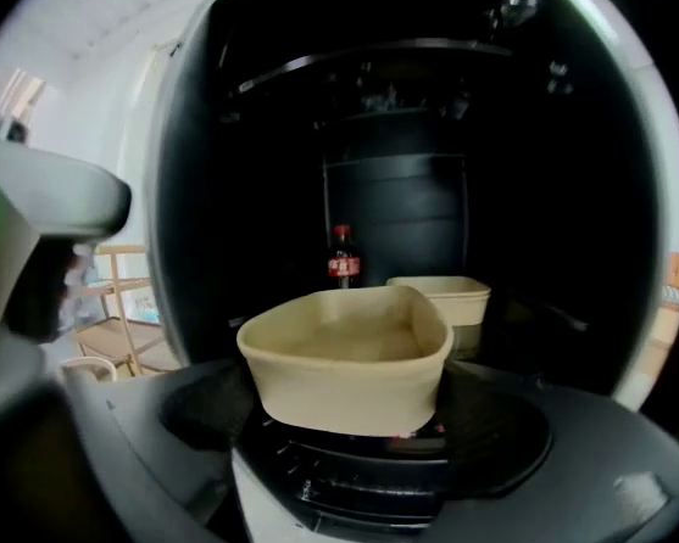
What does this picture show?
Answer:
A wide-angle view shows a beige open container near a dark gripper, with a second similar container and a red-capped bottle behind it in a dark compartment.
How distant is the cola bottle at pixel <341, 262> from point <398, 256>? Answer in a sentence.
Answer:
They're about 12.2 cm apart.
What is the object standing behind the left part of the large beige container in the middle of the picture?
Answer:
A bottle with a red cap
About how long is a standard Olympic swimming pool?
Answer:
50 metres
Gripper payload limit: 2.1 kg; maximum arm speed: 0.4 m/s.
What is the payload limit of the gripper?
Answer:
The gripper's payload limit is 2.1 kg.
